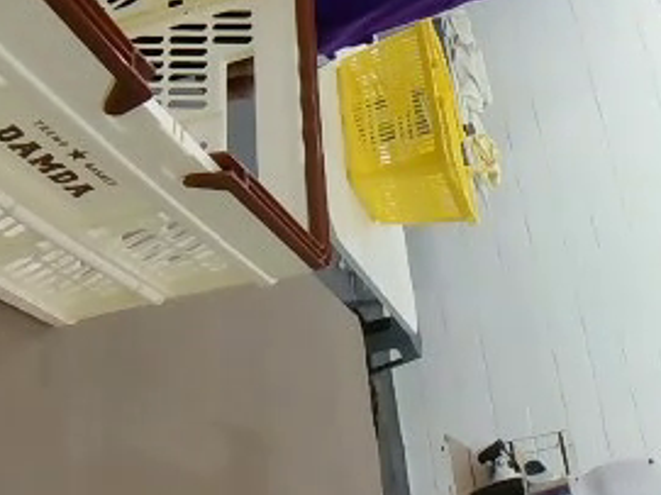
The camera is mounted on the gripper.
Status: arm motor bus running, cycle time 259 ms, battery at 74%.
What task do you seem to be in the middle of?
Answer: Possibly sorting laundry or cloth into baskets
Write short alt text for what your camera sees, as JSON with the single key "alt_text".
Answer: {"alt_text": "Tilted view of a cream plastic crate with brown trim and a yellow basket holding cloth, against a pale wall"}
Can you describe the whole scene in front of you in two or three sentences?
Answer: The view is tilted, with a cream plastic crate with brown edges at the upper left and a bright yellow slotted basket beyond it. Pale fabric shows at the open side of the yellow basket. A plain brownish-grey surface fills the lower left, and a pale panelled surface with thin lines covers the right side.
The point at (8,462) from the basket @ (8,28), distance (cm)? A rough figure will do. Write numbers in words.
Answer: Thirty centimetres
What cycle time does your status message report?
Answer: 259 ms
